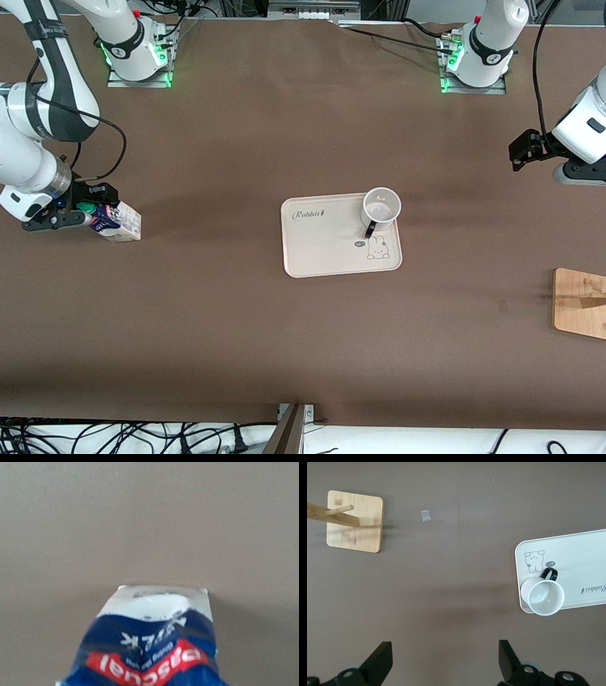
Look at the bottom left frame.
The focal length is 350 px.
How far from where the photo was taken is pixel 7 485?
29.3cm

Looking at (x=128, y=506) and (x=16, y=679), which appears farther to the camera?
(x=16, y=679)

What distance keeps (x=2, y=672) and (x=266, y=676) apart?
0.24 m

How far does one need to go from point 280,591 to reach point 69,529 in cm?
18.3

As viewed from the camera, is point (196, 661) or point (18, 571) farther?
point (18, 571)

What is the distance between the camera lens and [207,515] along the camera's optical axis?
0.28 meters

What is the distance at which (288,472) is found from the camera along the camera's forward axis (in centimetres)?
27.2

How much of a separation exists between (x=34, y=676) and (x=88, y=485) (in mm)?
175

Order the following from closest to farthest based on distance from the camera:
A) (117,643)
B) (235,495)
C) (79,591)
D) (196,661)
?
1. (196,661)
2. (117,643)
3. (235,495)
4. (79,591)

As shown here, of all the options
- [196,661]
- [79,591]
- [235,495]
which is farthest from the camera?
[79,591]

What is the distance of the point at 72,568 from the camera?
0.976 ft

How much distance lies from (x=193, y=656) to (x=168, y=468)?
0.614 feet

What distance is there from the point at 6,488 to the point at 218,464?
0.565 ft

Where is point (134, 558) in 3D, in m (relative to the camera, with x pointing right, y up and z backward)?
(-0.012, 0.013, -0.292)

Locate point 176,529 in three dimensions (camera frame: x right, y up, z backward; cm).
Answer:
(2.2, 3.6, -28.5)

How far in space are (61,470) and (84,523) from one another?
4.5cm

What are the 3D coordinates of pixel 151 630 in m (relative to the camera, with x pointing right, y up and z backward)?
(0.001, -0.029, -0.176)

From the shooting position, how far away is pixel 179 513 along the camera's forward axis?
284 millimetres

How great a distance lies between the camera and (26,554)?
299 millimetres

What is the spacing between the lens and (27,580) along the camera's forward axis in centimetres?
30.3

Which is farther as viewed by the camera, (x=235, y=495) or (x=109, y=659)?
(x=235, y=495)

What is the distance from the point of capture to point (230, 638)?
29.4 centimetres

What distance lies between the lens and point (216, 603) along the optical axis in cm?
29.1
